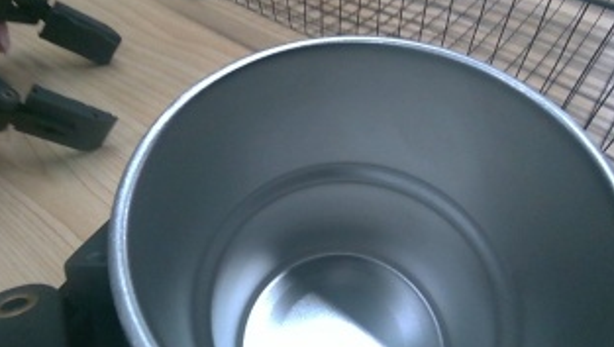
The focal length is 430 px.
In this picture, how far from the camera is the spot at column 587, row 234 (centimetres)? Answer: 7.2 centimetres.
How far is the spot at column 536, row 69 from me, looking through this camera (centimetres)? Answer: That's 25.9 centimetres.
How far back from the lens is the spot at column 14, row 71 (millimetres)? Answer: Estimated at 277 millimetres.
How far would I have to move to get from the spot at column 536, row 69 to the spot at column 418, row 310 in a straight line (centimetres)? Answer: They're about 21.0 centimetres apart.
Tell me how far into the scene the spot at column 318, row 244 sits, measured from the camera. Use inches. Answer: That's 4.7 inches.
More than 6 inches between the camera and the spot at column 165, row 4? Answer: yes
